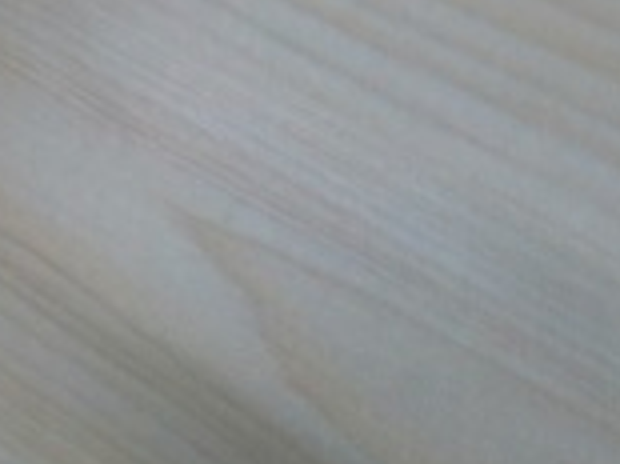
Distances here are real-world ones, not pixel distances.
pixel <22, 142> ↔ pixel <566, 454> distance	0.116 m.
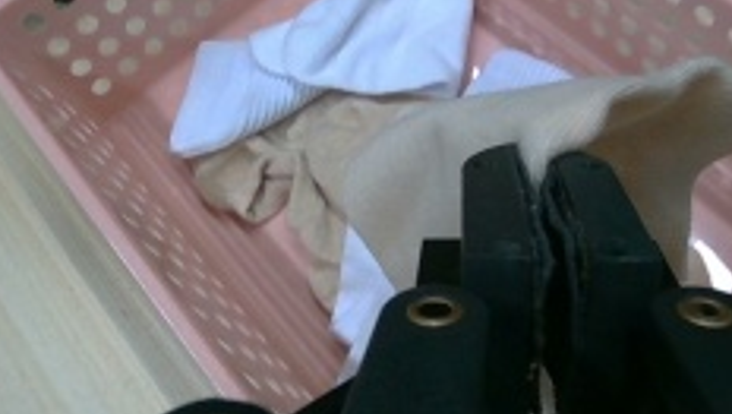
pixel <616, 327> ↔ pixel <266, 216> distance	0.249 m.
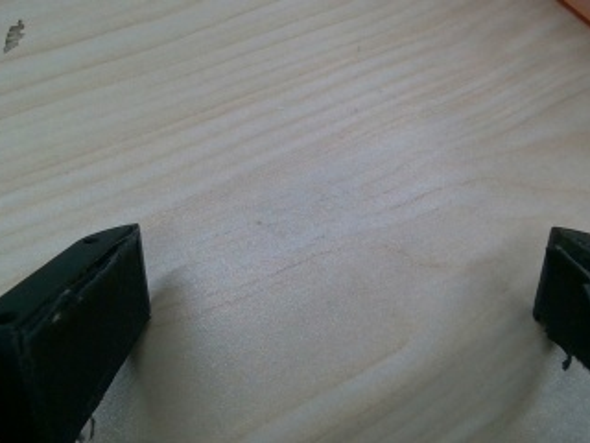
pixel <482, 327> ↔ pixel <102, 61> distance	0.149 m.
